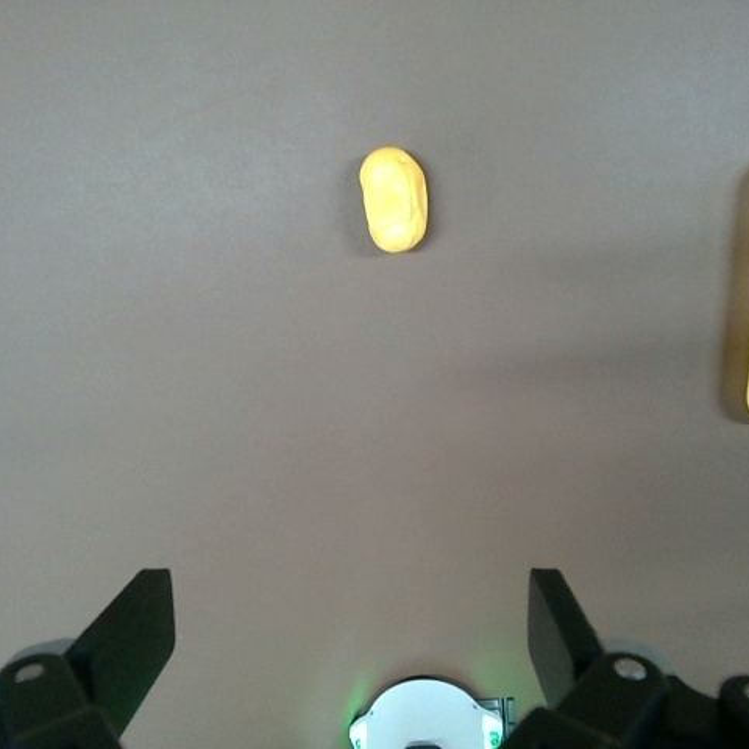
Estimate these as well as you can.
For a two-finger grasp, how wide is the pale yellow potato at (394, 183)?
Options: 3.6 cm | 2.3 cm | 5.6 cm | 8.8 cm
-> 5.6 cm
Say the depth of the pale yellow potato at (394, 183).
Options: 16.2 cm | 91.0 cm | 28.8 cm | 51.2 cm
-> 51.2 cm
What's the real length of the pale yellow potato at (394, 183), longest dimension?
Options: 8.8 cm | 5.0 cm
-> 8.8 cm
